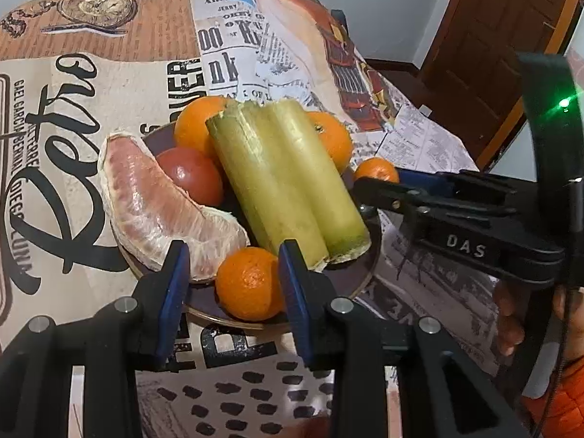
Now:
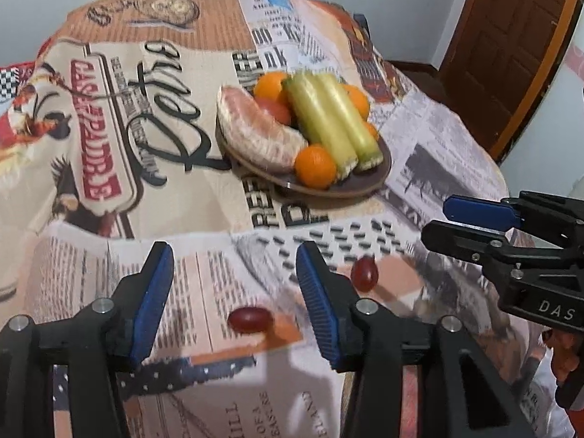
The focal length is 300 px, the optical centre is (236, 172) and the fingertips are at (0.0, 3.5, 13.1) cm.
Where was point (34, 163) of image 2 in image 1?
out of view
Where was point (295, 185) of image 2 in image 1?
[213, 313]
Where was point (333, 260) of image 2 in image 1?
[273, 418]
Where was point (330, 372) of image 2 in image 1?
out of view
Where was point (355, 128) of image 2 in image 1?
[327, 196]
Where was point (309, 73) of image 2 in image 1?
[259, 101]
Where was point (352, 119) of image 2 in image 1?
[322, 180]
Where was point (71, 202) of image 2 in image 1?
out of view
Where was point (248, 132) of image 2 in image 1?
[139, 222]
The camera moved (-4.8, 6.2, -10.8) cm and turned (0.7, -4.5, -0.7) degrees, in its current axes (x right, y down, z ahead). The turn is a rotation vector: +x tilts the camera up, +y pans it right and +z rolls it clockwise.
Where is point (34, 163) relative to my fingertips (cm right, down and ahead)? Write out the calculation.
Same point in image 1: out of view, so can't triangulate
Depth by eye ~ 23.7 cm
Right of the camera ~ -19.1 cm
Down from the camera ~ -0.9 cm
Offset = (right, down, depth) - fingertips = (-19.1, -0.9, 23.7) - (0.0, 3.5, 13.1) = (-19.1, -4.4, 10.6) cm
Between the fingers? no
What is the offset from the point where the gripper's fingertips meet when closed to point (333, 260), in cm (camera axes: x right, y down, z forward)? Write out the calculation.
Same point in image 1: (273, 418)
Lens distortion: too large to triangulate
Depth by eye ~ 22.3 cm
Right of the camera ~ 7.7 cm
Down from the camera ~ 7.0 cm
Offset = (right, down, depth) - fingertips = (7.7, 7.0, 22.3) - (0.0, 3.5, 13.1) = (7.7, 3.5, 9.2) cm
Between the fingers? no
